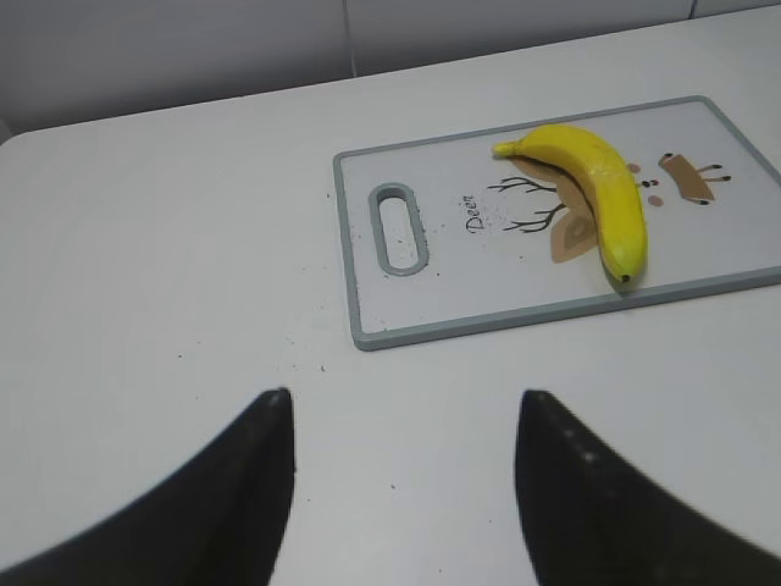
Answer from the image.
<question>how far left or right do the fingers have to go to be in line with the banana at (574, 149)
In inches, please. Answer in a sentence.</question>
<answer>Measured sideways from the fingers, the position of the banana at (574, 149) is 6 in to the right.</answer>
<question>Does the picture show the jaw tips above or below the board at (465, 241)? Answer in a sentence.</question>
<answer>In the picture, the jaw tips are below the board at (465, 241).</answer>
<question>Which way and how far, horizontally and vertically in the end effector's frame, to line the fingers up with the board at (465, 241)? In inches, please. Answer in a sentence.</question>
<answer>It's 2 in to the right and 3 in down in the gripper's frame.</answer>
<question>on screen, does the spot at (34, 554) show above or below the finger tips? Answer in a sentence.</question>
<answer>In the photo, the spot at (34, 554) is below the finger tips.</answer>
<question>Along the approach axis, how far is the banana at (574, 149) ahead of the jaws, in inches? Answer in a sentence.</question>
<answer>The approach depth from the fingertips to the banana at (574, 149) is about 16 in.</answer>
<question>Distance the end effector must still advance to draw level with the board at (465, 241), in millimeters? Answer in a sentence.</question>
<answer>The axial distance from the jaws to the board at (465, 241) is 361 mm.</answer>
